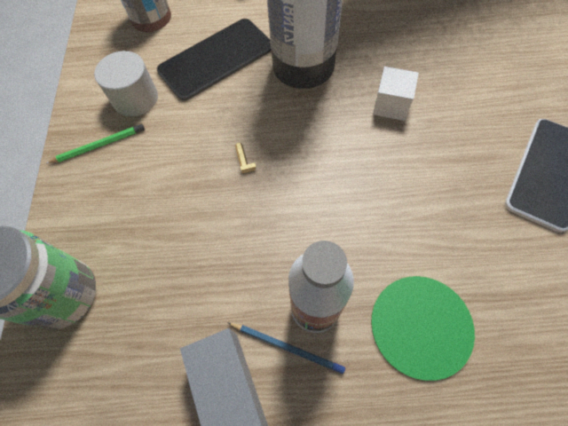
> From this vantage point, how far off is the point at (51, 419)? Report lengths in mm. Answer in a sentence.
Along the camera's viewing axis, the point at (51, 419) is 373 mm out.
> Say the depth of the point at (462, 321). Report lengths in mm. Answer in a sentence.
Judging by eye, the point at (462, 321) is 392 mm from the camera.
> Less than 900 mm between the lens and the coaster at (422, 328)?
yes
